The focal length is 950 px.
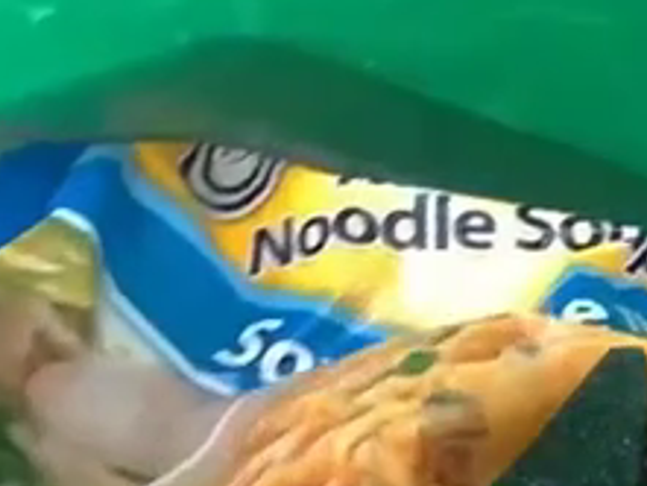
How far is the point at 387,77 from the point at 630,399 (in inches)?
4.85

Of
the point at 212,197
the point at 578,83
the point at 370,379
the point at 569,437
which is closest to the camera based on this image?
the point at 569,437

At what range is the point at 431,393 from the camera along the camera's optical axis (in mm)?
114

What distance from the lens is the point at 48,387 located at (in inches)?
5.11

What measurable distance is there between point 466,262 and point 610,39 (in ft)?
0.236

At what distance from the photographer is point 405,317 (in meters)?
0.135

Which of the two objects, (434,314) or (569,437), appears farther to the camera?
(434,314)

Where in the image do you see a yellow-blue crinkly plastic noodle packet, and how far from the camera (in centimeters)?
(209, 387), 13.1 centimeters

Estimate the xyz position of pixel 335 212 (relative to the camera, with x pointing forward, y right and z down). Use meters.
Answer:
(0.144, 0.002, -0.005)

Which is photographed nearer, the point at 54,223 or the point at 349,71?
the point at 54,223

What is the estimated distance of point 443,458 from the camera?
10.8cm

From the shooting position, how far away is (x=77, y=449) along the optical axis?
12.6 cm

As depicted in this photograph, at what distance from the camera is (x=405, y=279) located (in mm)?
138

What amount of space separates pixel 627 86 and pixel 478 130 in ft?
0.106

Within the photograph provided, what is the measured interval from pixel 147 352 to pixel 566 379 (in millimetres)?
56

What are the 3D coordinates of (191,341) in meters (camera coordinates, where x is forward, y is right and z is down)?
(0.135, -0.017, 0.013)

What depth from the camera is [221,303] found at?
13.8cm

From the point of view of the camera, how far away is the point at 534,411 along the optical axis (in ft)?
0.354
